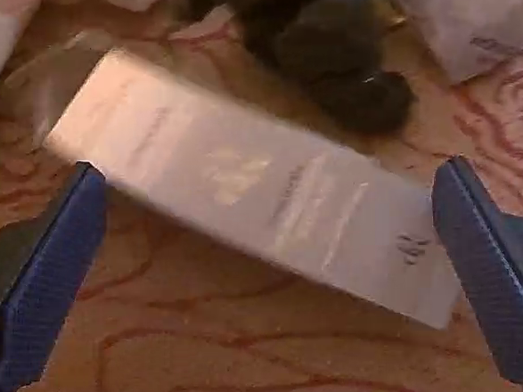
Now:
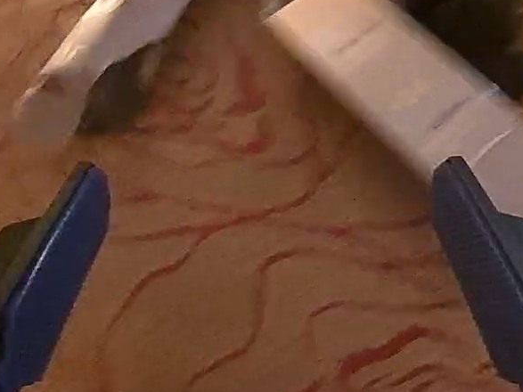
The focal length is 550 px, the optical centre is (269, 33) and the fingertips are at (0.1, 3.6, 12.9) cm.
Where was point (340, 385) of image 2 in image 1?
out of view
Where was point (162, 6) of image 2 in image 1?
out of view
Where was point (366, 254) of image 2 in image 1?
[215, 329]
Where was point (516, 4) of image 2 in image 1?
[377, 20]
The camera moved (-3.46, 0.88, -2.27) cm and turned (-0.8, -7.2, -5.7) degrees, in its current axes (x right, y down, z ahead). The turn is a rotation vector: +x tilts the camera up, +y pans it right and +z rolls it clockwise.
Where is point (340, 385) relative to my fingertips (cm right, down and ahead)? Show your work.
Match in image 1: out of view, so can't triangulate
Depth ≈ 12.8 cm
Right of the camera ≈ 2.0 cm
Down from the camera ≈ 9.7 cm
From the fingertips = (right, down, depth) - fingertips = (2.0, 9.7, 12.8) - (0.1, 3.6, 12.9) = (1.9, 6.1, -0.1) cm
Between the fingers? no
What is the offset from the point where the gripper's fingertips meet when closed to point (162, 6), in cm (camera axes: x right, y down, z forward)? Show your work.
Match in image 1: out of view, so can't triangulate
Depth ≈ 19.5 cm
Right of the camera = (x - centre x) · depth / focal length = (162 - 269) · 19.5 / 550 = -3.8 cm
Down from the camera = (y - centre y) · depth / focal length = (6 - 33) · 19.5 / 550 = -1.0 cm
From the fingertips = (right, down, depth) - fingertips = (-3.8, -1.0, 19.5) - (0.1, 3.6, 12.9) = (-3.9, -4.6, 6.6) cm
Between the fingers? no
